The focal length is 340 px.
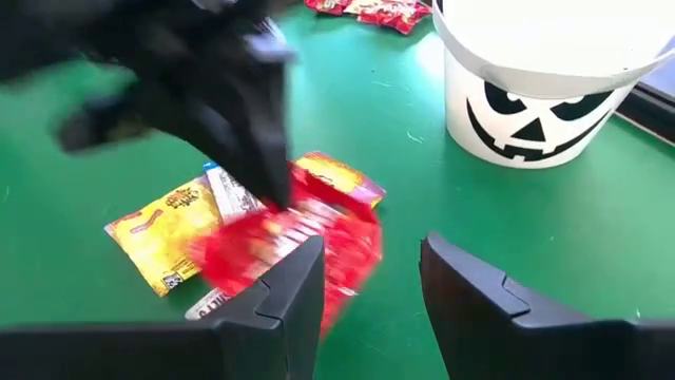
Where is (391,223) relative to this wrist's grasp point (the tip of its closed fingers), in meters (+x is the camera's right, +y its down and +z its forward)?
(0.020, 0.002, 0.120)

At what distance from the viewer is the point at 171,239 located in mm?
222

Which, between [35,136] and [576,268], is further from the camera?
[35,136]

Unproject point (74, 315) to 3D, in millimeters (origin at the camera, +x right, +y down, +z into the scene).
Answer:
(-161, 73, 202)

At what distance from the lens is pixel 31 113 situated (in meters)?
0.37

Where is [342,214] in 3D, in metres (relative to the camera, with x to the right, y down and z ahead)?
(-0.002, 0.012, 0.182)

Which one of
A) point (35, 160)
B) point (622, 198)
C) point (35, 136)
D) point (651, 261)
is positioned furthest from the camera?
point (35, 136)

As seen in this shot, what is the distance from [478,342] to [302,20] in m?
0.51

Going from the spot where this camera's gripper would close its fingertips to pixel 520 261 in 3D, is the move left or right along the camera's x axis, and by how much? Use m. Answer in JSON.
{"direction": "right", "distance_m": 0.093}

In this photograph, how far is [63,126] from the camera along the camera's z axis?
17.6 centimetres

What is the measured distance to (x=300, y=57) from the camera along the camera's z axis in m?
0.41

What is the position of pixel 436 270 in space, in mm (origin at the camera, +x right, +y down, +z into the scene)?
(23, 20, 89)

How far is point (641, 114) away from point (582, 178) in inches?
3.64

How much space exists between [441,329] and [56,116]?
44.5 cm

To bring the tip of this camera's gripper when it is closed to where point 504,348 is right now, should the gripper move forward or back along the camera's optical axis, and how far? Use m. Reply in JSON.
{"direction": "back", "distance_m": 0.050}

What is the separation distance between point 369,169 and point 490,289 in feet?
0.66

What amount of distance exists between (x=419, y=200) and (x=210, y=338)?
21.7 centimetres

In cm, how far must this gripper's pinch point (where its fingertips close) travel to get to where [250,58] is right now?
9.4

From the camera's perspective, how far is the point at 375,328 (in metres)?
0.18

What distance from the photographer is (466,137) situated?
26.3 cm

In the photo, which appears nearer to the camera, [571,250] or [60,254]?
[571,250]

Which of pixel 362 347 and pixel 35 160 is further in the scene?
pixel 35 160

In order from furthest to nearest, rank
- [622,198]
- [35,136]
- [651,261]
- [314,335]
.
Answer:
[35,136], [622,198], [651,261], [314,335]

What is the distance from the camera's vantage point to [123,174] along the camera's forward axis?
0.29 metres

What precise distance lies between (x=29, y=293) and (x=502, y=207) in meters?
0.31

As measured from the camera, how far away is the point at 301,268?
0.08 metres

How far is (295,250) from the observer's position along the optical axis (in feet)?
0.29
